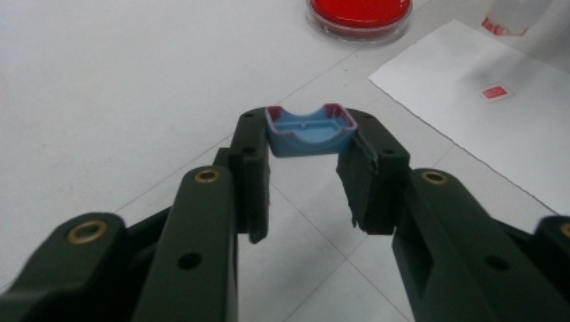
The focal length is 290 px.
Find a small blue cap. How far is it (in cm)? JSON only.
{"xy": [309, 129], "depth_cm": 8.2}
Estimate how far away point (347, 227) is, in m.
0.140
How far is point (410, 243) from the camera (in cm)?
7.4
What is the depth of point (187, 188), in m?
0.069
